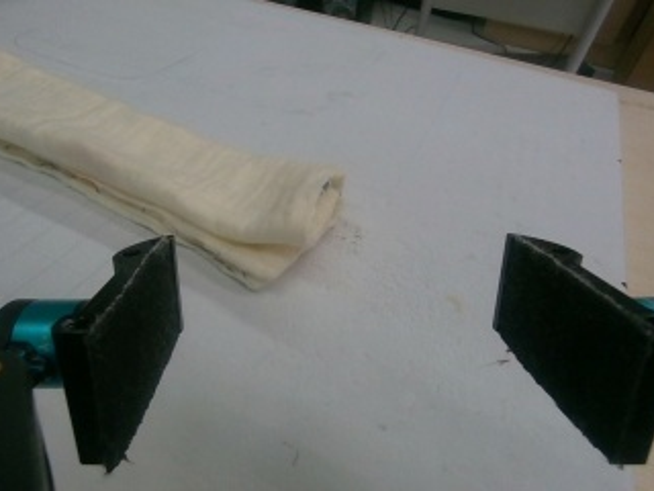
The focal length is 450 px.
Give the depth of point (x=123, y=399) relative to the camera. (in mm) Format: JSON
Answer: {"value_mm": 74}
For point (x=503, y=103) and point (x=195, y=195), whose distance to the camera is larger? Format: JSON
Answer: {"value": "point (x=503, y=103)"}
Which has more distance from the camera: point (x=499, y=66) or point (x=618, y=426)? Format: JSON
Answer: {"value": "point (x=499, y=66)"}
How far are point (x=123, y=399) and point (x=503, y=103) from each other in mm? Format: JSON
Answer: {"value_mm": 359}
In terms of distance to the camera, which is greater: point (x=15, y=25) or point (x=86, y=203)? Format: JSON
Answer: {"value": "point (x=15, y=25)"}
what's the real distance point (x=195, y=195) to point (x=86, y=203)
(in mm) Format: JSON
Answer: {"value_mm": 69}
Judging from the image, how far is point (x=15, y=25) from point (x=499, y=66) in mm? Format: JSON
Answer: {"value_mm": 439}
